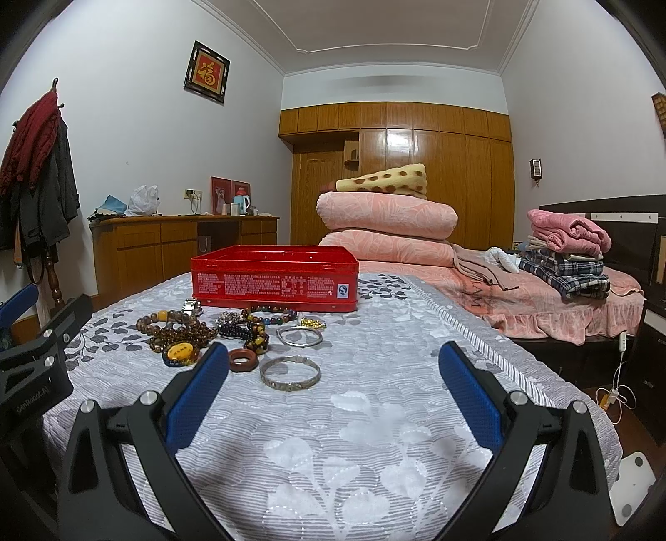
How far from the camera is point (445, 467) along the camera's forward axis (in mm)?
94

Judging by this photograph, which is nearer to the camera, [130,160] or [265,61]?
[130,160]

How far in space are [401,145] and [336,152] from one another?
115.9 centimetres

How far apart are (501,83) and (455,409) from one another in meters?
4.627

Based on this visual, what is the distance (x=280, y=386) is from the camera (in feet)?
0.570

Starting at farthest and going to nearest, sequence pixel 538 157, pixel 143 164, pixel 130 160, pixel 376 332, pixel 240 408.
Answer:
pixel 538 157 → pixel 143 164 → pixel 130 160 → pixel 376 332 → pixel 240 408

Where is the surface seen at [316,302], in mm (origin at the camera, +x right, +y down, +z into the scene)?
(-24, 39, 345)

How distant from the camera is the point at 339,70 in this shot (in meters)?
3.154

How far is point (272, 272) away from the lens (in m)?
0.334

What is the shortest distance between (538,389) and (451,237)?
342.9 centimetres

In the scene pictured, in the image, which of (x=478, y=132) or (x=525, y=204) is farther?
(x=478, y=132)

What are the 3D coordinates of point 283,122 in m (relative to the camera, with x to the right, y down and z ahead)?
(-0.819, -2.403, 3.526)

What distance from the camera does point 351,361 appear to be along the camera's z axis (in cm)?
22.1

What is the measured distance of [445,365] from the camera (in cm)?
10.2

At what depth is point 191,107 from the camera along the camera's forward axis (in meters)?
1.885

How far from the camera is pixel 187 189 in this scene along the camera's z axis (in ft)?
6.999

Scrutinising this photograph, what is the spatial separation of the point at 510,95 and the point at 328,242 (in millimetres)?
3753

